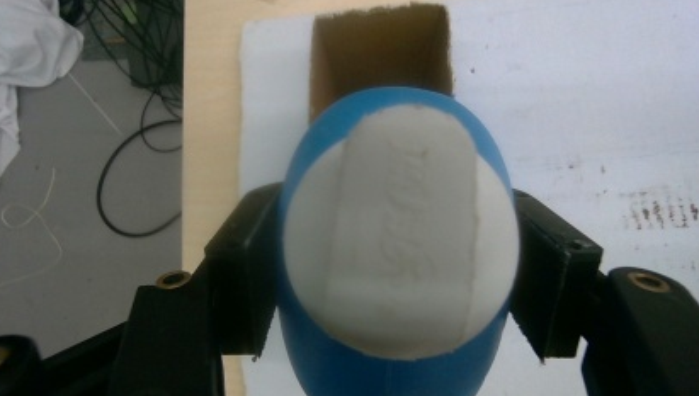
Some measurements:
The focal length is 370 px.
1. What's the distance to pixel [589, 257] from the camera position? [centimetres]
approximately 7.3 centimetres
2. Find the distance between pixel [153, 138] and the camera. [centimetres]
approximately 123.5 centimetres
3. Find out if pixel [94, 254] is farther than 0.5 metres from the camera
yes
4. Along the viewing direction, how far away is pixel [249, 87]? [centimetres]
approximately 45.7 centimetres
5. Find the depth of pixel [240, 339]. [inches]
approximately 3.1 inches
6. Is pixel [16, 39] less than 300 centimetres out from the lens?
yes
